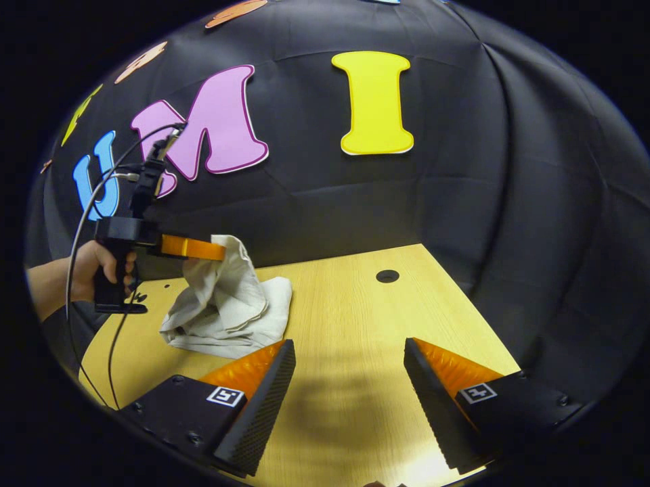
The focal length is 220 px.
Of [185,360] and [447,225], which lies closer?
[185,360]

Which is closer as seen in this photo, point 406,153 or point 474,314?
point 474,314

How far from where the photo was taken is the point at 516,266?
0.391 m

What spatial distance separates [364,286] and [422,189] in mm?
298

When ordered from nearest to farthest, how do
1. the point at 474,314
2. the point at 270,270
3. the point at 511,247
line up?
the point at 474,314 < the point at 511,247 < the point at 270,270

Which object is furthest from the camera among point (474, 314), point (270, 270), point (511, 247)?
point (270, 270)

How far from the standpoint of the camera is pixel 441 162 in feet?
1.378

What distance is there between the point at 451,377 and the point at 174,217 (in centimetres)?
66.4

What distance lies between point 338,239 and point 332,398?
427mm

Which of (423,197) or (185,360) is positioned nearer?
(185,360)

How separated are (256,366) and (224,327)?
30.3 centimetres

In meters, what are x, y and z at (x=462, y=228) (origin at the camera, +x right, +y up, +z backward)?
(0.365, 0.049, -0.496)

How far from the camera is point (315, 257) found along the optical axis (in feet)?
2.002

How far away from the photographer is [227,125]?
1.213 ft

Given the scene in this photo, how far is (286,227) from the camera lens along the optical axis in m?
0.543

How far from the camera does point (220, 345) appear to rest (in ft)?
1.157

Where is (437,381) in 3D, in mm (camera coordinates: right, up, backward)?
(55, -79, -78)

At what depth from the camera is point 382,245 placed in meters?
0.589

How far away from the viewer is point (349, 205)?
50.7cm

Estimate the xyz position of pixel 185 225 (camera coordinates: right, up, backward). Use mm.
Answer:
(-392, 59, -518)

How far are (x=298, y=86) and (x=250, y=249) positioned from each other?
47.8cm

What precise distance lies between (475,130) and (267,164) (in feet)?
1.588

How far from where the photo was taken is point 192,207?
1.590 feet
